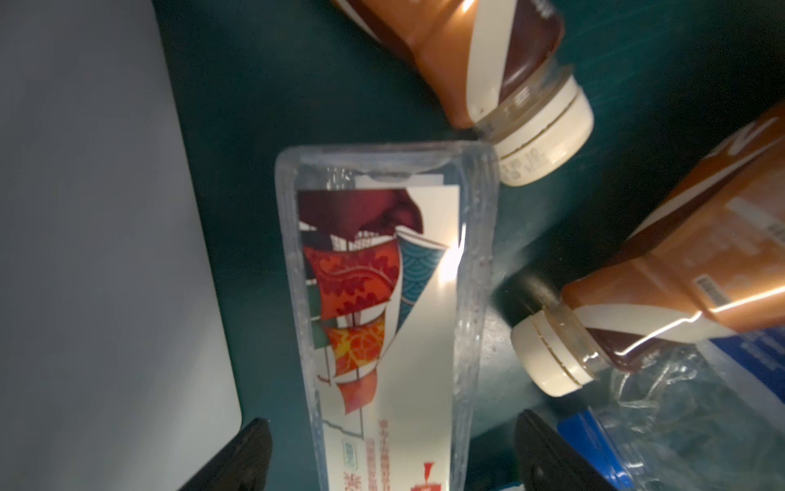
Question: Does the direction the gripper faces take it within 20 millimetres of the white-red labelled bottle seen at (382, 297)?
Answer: no

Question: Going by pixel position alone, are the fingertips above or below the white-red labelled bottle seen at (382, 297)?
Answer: below

